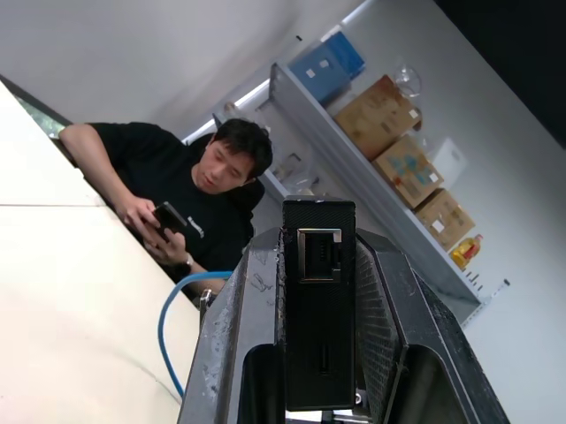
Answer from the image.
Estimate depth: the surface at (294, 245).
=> 3.7 inches
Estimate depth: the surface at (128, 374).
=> 12.2 inches
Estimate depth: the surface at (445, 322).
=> 2.6 inches
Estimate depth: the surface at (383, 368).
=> 2.6 inches
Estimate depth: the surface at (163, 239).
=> 31.8 inches
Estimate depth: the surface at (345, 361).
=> 3.7 inches
